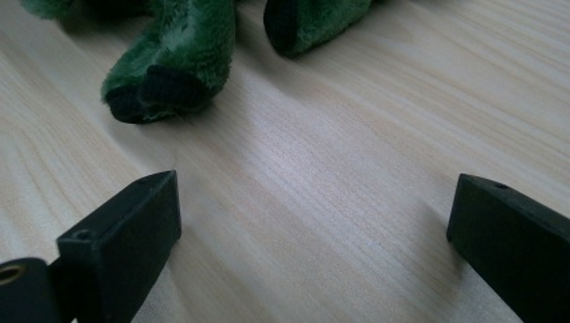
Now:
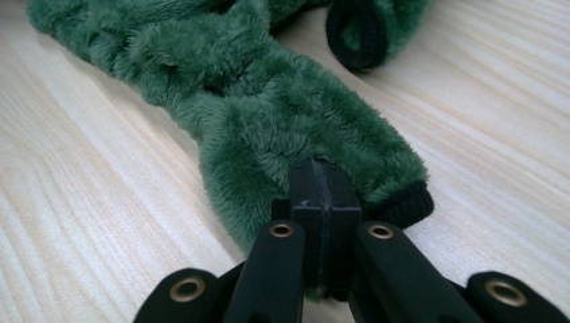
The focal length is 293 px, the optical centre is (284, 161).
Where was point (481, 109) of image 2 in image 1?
[498, 89]
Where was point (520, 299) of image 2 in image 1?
on the gripper
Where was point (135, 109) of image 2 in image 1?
hidden
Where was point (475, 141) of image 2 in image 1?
[495, 119]
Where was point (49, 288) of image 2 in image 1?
hidden
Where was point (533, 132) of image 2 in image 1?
[549, 111]
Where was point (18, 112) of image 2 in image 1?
out of view
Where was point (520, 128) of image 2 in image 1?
[537, 107]
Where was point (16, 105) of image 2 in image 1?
out of view
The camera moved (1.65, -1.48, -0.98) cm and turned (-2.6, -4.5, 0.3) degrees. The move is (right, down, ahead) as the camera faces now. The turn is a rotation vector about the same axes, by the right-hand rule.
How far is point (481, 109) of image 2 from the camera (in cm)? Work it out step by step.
Same point in image 1: (498, 89)
Lens distortion: small
Corrected for the turn = (498, 89) rotated by (2.6, 4.5, -0.3) degrees = (538, 68)
Shift in x = 538 - 481 = 57 px
Pixels from centre = 538 - 284 = 254 px
Depth = (focal length * move right - pixels from centre * move ahead) / shift = (293 * 1.65 - 254 * (-0.98)) / 57 = (483.45 - (-248.92)) / 57 = 732.37 / 57 = 12.8 cm
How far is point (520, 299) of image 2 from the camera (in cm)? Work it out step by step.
Same point in image 1: it moves with the camera, so can't triangulate
Depth: about 5.3 cm
